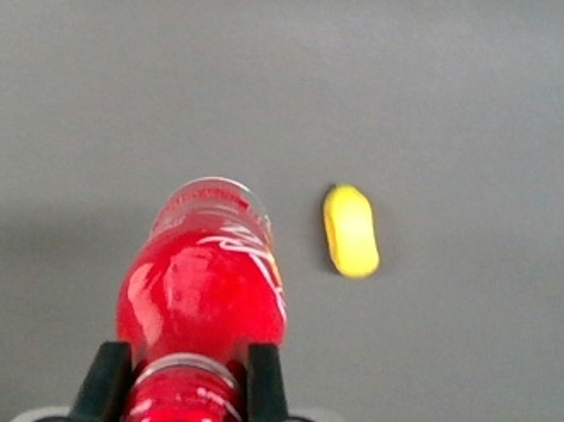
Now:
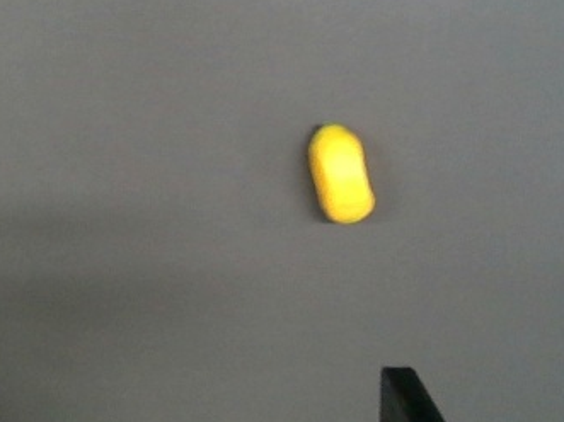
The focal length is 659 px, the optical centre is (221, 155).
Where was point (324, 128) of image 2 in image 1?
[339, 188]
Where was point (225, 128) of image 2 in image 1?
[249, 180]
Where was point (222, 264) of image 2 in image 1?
hidden
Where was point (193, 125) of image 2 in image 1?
[220, 175]
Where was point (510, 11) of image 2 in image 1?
[514, 95]
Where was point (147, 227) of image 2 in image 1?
hidden
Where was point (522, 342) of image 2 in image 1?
[507, 400]
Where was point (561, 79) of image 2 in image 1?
[557, 160]
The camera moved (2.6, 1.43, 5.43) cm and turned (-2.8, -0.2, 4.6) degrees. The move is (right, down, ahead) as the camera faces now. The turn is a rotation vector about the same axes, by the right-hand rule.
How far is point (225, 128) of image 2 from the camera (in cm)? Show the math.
Match in image 1: (249, 180)
Lens distortion: small
Corrected for the turn = (249, 180) rotated by (2.8, 0.2, -4.6) degrees = (252, 145)
Shift in x = 252 - 225 = 27 px
Pixels from centre = 252 - 221 = 31 px
Depth = (focal length · move right - pixels from centre · move ahead) / shift = (659 · 2.6 - 31 · 5.43) / 27 = (1713.4 - 168.33) / 27 = 1545.07 / 27 = 57.2 cm
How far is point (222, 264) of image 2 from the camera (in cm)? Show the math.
Match in image 1: hidden, so can't triangulate
Depth by eye ≈ 60.3 cm
